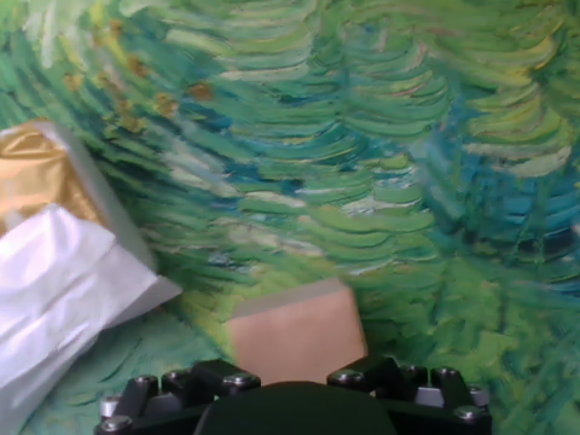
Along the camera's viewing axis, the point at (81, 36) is 299 millimeters out.
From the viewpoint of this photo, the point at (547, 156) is 306 millimeters away.
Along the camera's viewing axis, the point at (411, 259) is 303 millimeters out.
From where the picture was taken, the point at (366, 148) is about 303 millimeters away.
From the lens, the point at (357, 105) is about 304 millimeters away.
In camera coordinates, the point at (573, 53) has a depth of 308 millimeters.
